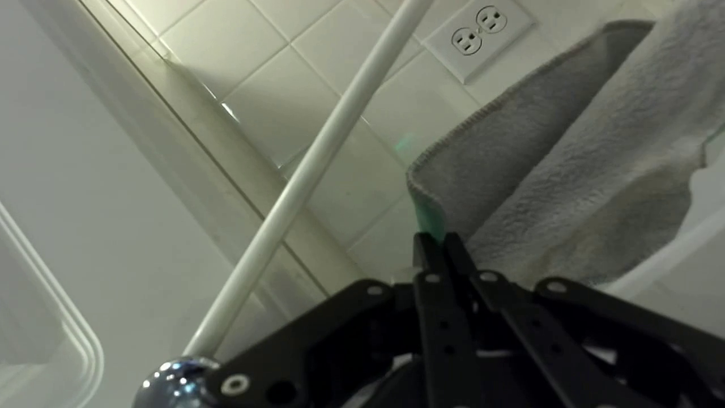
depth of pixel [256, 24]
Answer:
49.2 centimeters
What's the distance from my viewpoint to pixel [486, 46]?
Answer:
47.7 centimeters
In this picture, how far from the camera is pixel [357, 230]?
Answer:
45.1 centimeters
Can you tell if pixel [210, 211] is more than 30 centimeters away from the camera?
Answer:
No
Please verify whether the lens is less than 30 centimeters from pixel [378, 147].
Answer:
No
